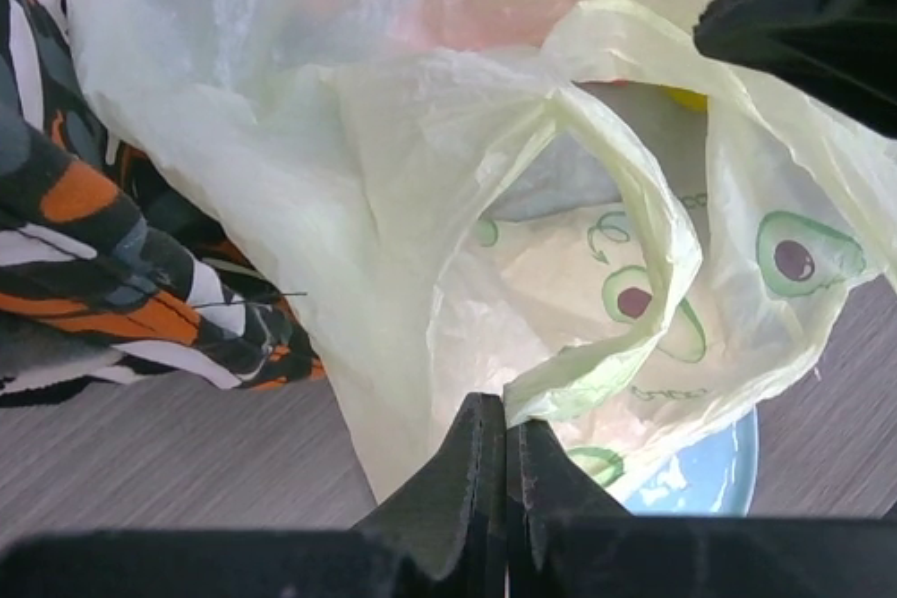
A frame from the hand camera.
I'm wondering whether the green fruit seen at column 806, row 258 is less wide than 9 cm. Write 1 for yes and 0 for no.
1
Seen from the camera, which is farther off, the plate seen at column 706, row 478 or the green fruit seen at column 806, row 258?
The plate
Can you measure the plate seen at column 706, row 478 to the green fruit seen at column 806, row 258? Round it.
0.14 m
